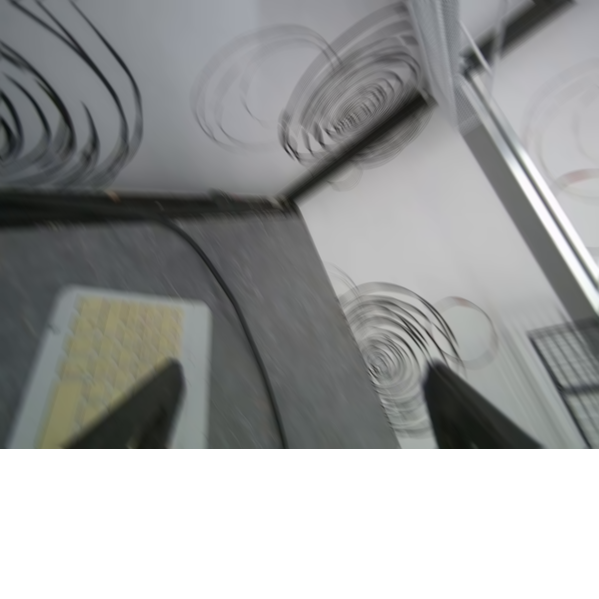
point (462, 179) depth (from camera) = 48.5 cm.
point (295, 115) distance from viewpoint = 39.2 cm.
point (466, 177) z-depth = 48.1 cm.
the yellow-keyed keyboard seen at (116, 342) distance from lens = 24.9 cm.
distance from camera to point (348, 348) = 52.9 cm.
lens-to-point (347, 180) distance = 61.3 cm.
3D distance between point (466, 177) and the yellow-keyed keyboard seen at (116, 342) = 58.8 cm.
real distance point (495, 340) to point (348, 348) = 28.1 cm.
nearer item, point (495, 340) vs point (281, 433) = Point (281, 433).
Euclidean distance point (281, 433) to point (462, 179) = 50.9 cm.
